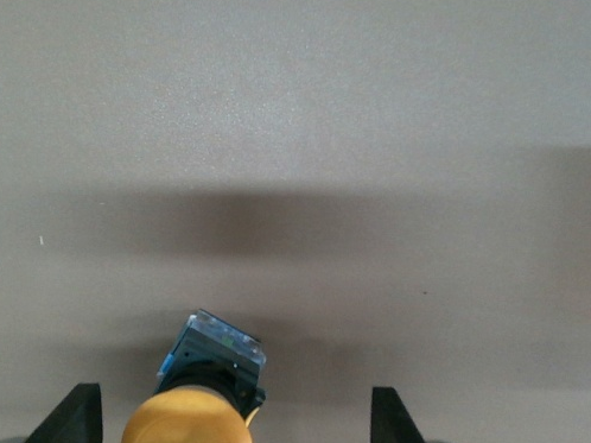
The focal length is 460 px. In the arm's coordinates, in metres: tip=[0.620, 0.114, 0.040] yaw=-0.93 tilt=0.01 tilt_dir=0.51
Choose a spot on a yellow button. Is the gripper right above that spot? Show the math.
Yellow button: pixel (188, 442)
Spot straight below the gripper: (241, 398)
Offset right in the picture ≈ -0.013 m
Offset up in the picture ≈ 0.005 m (as if seen from straight overhead; perspective puts the point's pixel below the landing spot)
Picture right, in the arm's axes = (cos(yaw), sin(yaw)) = (cos(-0.93), sin(-0.93)) = (0.598, -0.802)
Picture up, in the arm's axes = (-sin(yaw), cos(yaw)) = (0.802, 0.598)
Move = offset right * picture right + offset up * picture up = -0.013 * (0.598, -0.802) + 0.005 * (0.802, 0.598) = (-0.004, 0.013) m
Goal = tip + move = (0.620, 0.114) + (-0.004, 0.013) = (0.616, 0.127) m
Length of the move = sqrt((-0.004)^2 + 0.013^2) = 0.014 m
Lined up (within 0.02 m)? 0.014 < 0.02, so yes
